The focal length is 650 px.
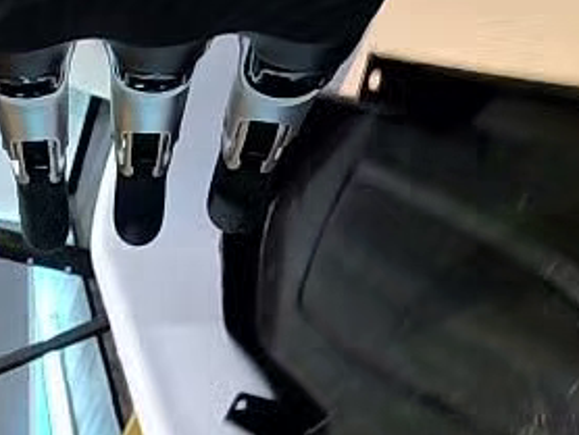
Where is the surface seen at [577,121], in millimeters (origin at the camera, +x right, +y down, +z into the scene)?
(70, -22, 201)

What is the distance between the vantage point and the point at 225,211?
0.545ft

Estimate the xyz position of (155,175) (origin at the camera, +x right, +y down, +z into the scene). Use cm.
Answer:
(-3.3, -1.1, 16.8)

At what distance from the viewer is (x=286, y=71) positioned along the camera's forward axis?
126mm

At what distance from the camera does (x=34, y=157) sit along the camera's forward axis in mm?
155

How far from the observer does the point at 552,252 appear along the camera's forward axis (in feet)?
0.634

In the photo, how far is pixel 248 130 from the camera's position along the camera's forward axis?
15.1cm

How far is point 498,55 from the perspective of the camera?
24.3 centimetres

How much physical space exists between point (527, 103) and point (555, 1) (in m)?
0.043

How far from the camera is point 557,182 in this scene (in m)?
0.200

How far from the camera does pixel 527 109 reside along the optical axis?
0.213 metres

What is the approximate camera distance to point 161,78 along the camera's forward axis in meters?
0.141

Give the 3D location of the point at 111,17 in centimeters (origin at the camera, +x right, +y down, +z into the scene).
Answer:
(-1.9, -2.2, 7.5)

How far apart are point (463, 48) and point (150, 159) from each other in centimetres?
13.2
